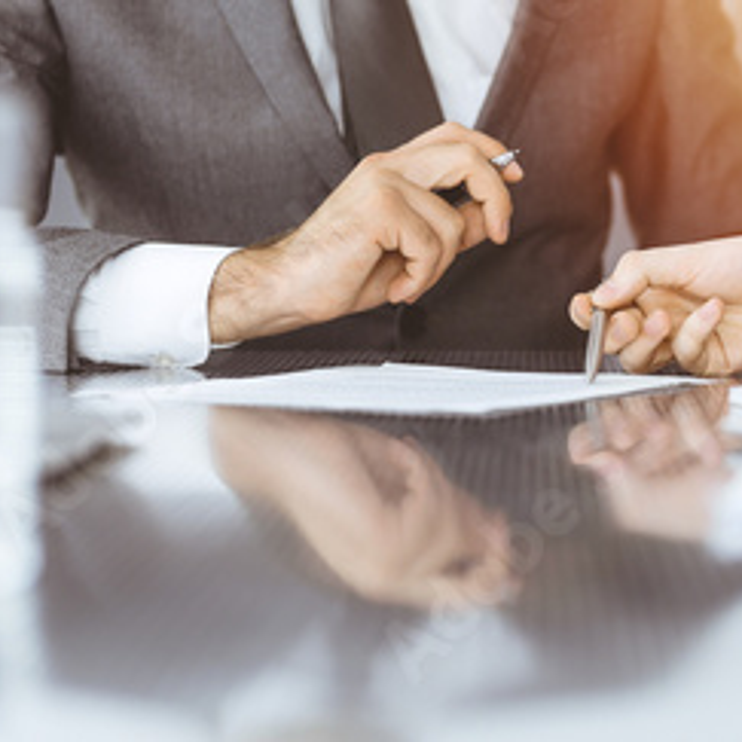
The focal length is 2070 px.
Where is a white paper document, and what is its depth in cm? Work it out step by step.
Location: (410, 389)
Endpoints: (141, 389), (697, 383)
Size in pixels = sqrt((697 - 141)**2 + (389 - 383)**2) = 556 px
Physical size ~ 26.9 cm
Depth = focal length * physical size / size in pixels = 2070 * 26.9 / 556 = 100.1 cm
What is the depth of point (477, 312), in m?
1.620
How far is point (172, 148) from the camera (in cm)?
154.9
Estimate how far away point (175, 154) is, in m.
1.551
